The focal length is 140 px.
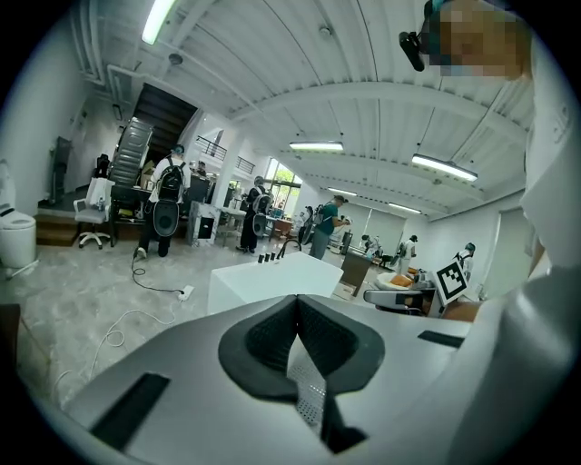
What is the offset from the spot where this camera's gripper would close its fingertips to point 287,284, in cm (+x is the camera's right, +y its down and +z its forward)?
(-5.8, 40.7, 101.2)

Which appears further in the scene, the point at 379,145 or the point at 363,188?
the point at 363,188

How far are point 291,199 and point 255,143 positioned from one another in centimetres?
228.7

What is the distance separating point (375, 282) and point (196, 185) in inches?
198.33

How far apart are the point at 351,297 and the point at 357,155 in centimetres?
313.1

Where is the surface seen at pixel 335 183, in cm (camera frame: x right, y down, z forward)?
(151.7, -172.3, 466.4)

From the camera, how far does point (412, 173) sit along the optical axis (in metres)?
2.304

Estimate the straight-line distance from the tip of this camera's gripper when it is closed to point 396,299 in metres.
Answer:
0.199

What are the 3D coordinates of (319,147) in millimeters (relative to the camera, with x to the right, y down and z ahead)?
(518, -1671, 2476)

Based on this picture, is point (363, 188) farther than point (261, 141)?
Yes

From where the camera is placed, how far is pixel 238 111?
215.8 centimetres

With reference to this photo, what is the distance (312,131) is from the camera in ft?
8.172

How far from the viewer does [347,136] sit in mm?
2316

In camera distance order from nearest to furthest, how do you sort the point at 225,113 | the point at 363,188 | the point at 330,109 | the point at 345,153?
the point at 330,109
the point at 225,113
the point at 345,153
the point at 363,188

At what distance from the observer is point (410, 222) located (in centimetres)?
430.3

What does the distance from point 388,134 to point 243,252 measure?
3.622 m

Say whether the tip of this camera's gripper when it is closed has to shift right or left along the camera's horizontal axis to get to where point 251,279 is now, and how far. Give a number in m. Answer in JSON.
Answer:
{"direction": "left", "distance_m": 0.330}

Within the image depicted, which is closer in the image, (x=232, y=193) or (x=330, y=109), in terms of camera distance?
(x=330, y=109)

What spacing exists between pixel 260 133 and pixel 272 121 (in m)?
0.729

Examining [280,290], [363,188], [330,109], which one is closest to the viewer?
[280,290]

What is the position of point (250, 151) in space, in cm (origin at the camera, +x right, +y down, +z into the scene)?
(-175.8, -325.4, 499.9)

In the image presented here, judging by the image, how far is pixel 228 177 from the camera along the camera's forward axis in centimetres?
281.7

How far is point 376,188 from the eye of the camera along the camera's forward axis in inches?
167.91

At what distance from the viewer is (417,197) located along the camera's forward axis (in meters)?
3.563

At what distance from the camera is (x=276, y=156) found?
12.282 ft

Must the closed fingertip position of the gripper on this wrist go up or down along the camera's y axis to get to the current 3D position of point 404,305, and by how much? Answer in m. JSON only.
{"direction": "down", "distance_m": 0.077}

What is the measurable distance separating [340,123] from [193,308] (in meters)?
3.360
